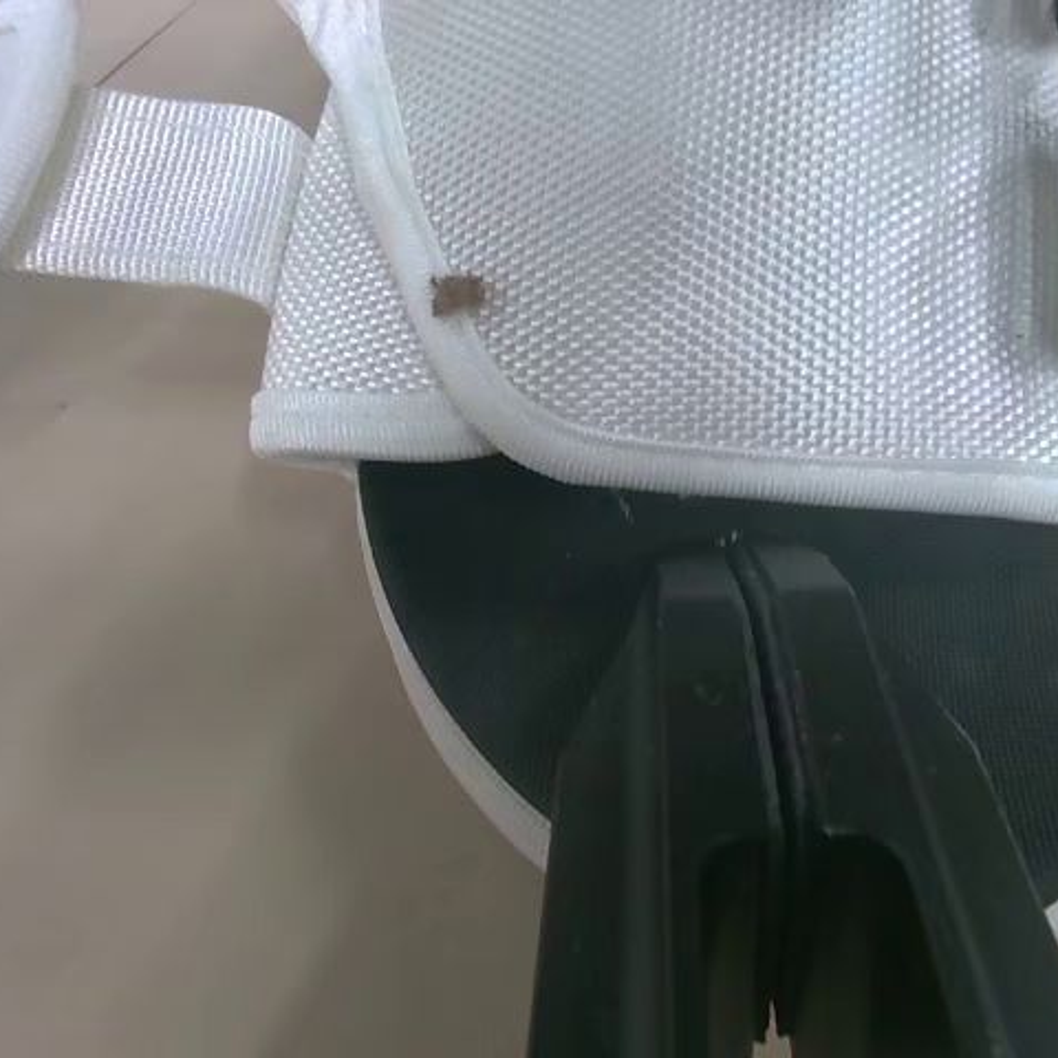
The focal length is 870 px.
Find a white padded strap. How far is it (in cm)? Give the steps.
Location: (173, 192)
Endpoints: (46, 175), (292, 211)
Size in the image = sqrt((292 - 46)^2 + (211 - 175)^2) = 249 px
Actual size ≈ 3.4 cm
Depth = focal length * actual size / size in the image = 870 * 3.4 / 249 = 11.9 cm
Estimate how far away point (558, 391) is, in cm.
9.8
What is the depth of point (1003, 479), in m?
0.096
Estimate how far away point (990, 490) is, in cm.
9.6
